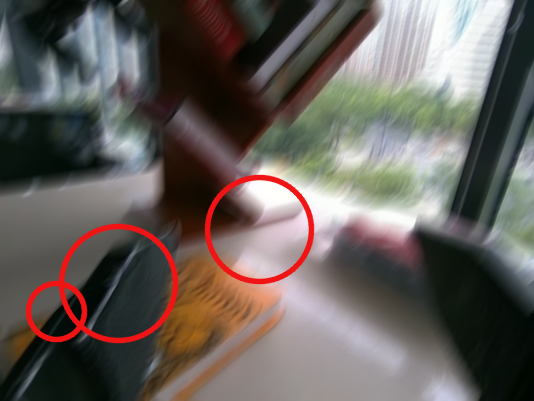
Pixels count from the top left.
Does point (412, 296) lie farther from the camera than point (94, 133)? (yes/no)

No.

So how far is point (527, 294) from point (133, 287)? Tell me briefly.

Close to 3.1 inches.

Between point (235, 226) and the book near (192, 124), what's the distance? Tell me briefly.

Straight line: 7.7 inches.

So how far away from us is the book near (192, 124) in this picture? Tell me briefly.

Roughly 14.7 inches from the viewpoint.

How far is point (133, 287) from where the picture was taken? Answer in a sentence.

It's roughly 2.8 inches from the lens.

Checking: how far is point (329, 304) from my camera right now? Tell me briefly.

Close to 14.3 inches.

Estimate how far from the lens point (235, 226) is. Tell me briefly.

Roughly 20.5 inches.

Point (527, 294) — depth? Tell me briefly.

Approximately 2.4 inches.

